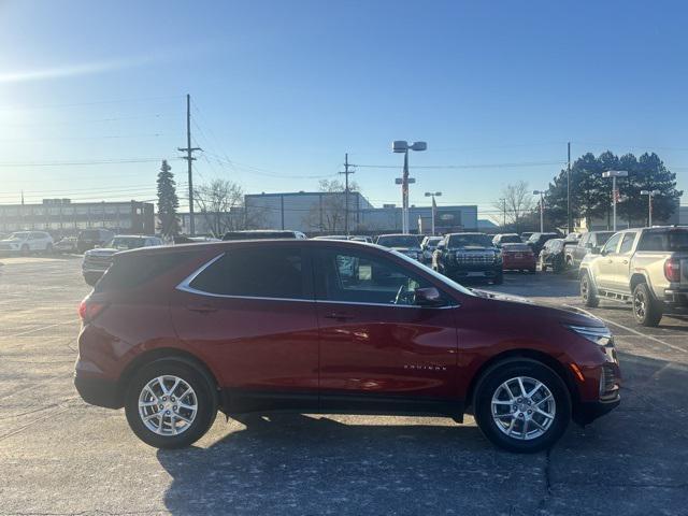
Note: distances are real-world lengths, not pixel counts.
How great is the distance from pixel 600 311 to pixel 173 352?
37.5 ft

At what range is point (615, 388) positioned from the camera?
5027 millimetres

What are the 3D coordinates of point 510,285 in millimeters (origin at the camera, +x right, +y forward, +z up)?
(5674, 20375, -936)

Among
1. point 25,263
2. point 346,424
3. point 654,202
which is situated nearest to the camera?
point 346,424

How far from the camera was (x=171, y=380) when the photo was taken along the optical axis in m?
5.11

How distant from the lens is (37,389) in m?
7.11

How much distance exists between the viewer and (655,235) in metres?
11.9

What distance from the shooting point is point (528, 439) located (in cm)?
493

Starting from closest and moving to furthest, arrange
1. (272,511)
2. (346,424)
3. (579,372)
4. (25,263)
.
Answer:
(272,511) < (579,372) < (346,424) < (25,263)

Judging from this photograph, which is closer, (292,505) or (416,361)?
(292,505)

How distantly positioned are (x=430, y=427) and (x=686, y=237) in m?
8.61

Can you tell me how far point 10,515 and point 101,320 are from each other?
1.70m

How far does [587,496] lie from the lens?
13.6 feet

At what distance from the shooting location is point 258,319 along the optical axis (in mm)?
5012

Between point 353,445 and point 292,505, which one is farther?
point 353,445

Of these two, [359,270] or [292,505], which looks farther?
[359,270]

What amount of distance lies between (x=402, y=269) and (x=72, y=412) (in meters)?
3.85

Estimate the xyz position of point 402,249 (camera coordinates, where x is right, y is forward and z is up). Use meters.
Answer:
(2.04, 20.73, 0.28)

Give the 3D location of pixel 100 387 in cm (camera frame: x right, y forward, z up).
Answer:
(-211, 516, -112)

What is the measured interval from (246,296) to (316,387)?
980 millimetres

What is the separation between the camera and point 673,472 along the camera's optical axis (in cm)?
452

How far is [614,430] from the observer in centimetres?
550

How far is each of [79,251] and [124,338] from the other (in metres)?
51.2
